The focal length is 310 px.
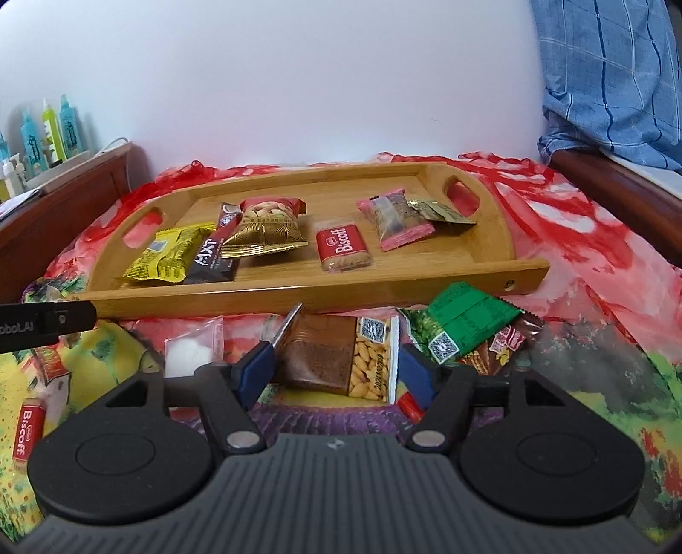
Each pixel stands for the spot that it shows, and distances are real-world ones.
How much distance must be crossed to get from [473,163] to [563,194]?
0.195 m

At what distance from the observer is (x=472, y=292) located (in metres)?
0.170

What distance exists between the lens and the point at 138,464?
0.137 ft

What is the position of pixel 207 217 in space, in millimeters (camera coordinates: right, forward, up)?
(-151, 346, 63)

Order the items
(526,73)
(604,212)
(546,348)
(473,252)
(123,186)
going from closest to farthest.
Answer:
(546,348)
(473,252)
(604,212)
(526,73)
(123,186)

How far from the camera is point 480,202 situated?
0.826 feet

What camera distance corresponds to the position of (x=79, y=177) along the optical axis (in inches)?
17.67

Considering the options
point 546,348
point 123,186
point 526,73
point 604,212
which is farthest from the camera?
point 123,186

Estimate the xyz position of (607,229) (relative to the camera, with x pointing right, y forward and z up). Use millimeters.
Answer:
(330, 282, 52)

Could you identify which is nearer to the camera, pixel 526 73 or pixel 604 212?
pixel 604 212

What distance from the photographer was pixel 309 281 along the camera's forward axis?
0.623ft

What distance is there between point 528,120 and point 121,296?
759 millimetres

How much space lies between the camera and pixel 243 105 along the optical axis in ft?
1.940

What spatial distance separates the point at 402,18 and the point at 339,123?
264 millimetres

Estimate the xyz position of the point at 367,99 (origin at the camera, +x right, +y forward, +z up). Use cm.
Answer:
(6.0, 57.3, 34.5)

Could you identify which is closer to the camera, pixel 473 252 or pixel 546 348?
pixel 546 348

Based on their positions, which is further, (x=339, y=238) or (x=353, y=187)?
(x=353, y=187)

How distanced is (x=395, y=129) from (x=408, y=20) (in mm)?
241

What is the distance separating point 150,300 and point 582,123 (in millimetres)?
705

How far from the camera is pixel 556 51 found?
0.392 m

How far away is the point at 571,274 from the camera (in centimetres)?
18.3

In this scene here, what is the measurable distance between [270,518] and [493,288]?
0.626ft

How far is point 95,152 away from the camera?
2.115ft
